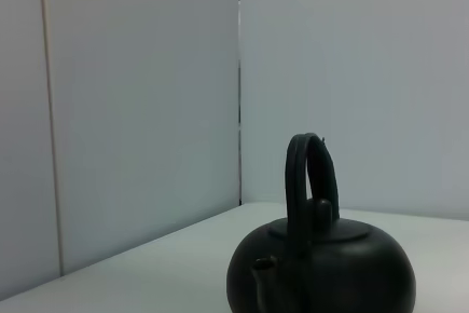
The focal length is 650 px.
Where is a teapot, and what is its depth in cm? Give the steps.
Pixel: (320, 281)
Endpoints: (260, 227), (413, 304)
Span in the image = sqrt((413 - 260)^2 + (304 - 227)^2) = 171 px
True span: about 11.9 cm
Depth = focal length * true span / span in the image = 650 * 11.9 / 171 = 45.2 cm
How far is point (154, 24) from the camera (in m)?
0.773
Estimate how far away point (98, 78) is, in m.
0.700
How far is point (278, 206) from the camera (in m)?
0.960
